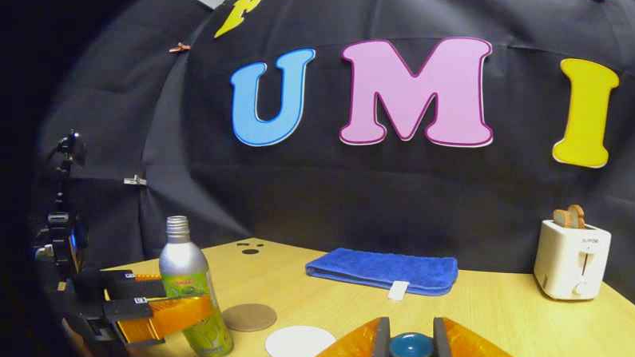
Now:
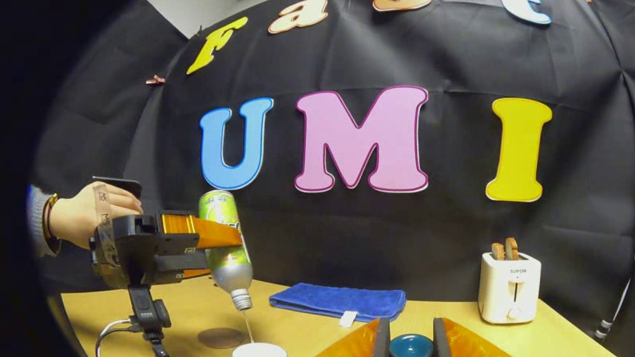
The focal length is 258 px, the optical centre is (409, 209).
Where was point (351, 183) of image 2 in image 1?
[405, 135]
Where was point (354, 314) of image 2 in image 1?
[405, 284]
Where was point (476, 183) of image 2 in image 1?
[542, 143]
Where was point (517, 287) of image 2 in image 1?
[587, 258]
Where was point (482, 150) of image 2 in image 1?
[549, 109]
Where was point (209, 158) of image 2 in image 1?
[241, 114]
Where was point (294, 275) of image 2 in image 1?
[335, 239]
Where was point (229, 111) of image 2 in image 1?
[264, 65]
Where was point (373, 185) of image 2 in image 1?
[430, 138]
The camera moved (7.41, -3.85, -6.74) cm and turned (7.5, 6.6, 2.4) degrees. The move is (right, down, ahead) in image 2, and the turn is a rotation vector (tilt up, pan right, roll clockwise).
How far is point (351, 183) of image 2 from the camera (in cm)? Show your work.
In image 1: (405, 135)
Lens distortion: too large to triangulate
Depth ~ 70.6 cm
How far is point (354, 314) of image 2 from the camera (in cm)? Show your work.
In image 1: (405, 284)
Lens distortion: too large to triangulate
Depth ~ 58.7 cm
